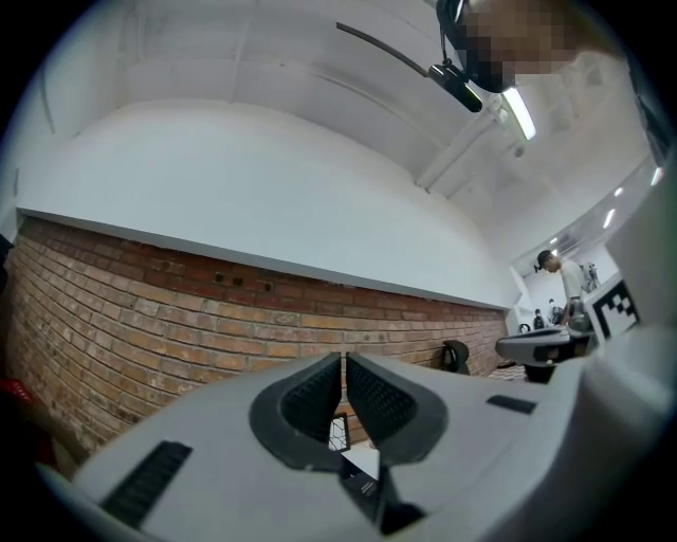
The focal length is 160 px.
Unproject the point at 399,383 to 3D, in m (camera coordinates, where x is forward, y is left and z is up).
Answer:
(0.063, -0.027, -0.052)

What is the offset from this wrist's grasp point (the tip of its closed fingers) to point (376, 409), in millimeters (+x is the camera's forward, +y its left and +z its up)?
(-38, -12, -24)

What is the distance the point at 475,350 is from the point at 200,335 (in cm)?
176.0

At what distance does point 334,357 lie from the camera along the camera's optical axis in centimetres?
9.8

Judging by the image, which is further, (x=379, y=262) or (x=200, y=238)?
(x=379, y=262)

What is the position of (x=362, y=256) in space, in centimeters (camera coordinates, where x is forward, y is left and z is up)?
(69.8, -9.8, 6.7)

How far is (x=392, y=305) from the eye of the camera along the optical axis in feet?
2.735

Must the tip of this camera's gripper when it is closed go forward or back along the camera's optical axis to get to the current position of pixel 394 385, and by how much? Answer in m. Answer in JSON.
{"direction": "back", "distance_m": 0.047}

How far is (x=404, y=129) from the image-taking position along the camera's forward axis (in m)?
1.345

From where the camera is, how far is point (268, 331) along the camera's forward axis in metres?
0.527

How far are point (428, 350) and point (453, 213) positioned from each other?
6.270 feet

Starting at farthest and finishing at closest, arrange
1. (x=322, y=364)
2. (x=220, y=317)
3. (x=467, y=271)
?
(x=467, y=271)
(x=220, y=317)
(x=322, y=364)

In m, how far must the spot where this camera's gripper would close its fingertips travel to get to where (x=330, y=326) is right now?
0.560

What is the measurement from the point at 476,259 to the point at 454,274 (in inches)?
32.50

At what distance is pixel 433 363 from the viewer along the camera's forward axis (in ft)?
2.530

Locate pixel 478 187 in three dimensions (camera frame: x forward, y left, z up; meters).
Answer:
(1.814, -2.127, 1.293)

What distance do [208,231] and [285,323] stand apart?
43.2 cm

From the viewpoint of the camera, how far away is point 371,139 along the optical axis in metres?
1.458

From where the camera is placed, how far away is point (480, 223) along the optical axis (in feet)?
7.476

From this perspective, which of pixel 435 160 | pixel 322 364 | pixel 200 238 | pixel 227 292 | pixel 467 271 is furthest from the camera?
pixel 435 160

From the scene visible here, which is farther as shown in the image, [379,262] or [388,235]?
[388,235]

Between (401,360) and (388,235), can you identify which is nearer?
(401,360)

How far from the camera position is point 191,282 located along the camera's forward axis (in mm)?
470

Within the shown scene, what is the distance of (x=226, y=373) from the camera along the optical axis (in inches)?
15.86

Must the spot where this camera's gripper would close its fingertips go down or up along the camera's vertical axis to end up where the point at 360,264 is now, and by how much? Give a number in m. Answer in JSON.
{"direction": "up", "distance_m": 0.086}

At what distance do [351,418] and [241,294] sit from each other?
643mm

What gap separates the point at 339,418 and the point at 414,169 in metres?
2.461
